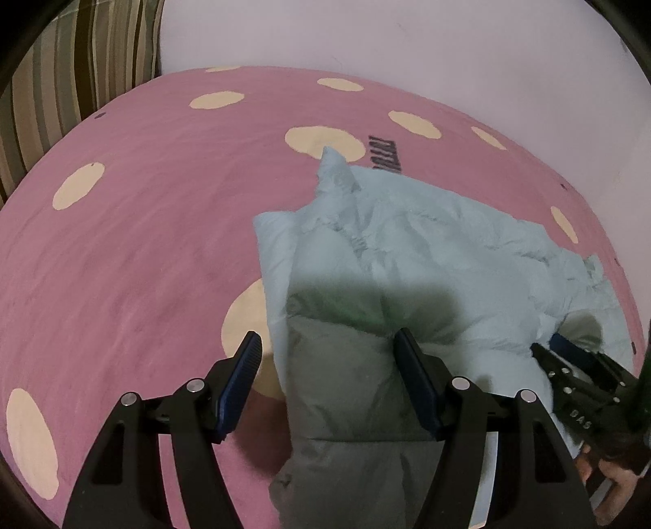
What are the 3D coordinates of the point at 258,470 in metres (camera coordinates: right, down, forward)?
(-0.039, 0.110, 0.105)

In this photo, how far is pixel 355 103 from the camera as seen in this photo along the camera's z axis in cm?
41.1

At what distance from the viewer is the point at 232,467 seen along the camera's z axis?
4.04 inches

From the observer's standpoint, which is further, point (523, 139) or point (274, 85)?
point (523, 139)

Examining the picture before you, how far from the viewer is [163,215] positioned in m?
0.194

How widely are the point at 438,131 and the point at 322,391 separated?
0.515m

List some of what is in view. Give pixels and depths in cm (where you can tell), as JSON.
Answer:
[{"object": "pink spotted bedsheet", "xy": [134, 244], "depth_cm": 17.2}, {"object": "pale blue quilted jacket", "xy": [407, 252]}]

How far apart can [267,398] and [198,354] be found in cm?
5.2

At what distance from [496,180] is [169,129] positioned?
22.06 inches

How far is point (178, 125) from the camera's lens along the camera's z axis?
29.4 centimetres

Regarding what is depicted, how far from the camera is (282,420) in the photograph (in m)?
0.125

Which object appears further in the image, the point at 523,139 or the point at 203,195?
the point at 523,139

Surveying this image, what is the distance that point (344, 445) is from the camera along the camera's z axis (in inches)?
3.83

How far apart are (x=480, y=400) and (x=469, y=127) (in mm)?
682

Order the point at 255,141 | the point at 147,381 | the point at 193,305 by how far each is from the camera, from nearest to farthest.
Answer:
the point at 147,381, the point at 193,305, the point at 255,141

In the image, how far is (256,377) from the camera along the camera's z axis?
13.7 centimetres

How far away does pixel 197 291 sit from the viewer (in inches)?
6.37

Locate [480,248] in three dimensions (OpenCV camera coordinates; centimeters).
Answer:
(13.2, -2.3, 18.8)
